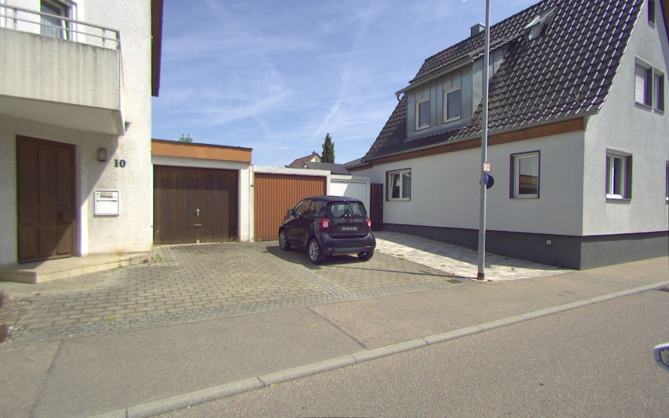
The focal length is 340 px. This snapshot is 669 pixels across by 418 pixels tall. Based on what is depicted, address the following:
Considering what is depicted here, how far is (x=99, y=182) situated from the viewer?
7014 millimetres

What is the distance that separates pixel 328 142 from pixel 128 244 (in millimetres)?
35566

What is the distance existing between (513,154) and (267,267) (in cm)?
829

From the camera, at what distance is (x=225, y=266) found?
698 cm

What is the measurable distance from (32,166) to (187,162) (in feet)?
13.4

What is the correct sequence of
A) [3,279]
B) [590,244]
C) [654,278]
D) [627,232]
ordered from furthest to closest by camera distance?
[627,232], [590,244], [654,278], [3,279]

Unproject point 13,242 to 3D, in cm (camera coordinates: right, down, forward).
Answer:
(-551, 50, 585)

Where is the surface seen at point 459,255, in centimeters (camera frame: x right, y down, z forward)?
(355, 124, 993)

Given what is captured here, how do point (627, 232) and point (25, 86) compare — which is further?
point (627, 232)

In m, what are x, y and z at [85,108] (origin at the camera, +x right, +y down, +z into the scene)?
(-3.95, -1.56, 5.38)

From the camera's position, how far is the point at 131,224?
24.1 ft

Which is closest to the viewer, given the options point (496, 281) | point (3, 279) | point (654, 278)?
point (3, 279)

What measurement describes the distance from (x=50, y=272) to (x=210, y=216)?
17.3 feet

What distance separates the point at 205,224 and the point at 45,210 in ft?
14.7

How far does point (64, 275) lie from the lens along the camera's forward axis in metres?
5.78

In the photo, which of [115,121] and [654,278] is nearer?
[115,121]

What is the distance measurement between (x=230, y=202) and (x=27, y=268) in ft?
19.4

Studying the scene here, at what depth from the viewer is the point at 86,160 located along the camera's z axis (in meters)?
6.89

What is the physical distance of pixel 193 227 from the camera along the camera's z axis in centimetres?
1046

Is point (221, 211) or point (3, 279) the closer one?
point (3, 279)

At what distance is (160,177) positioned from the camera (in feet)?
32.5

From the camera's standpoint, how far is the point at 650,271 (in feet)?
28.4

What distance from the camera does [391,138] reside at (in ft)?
52.4
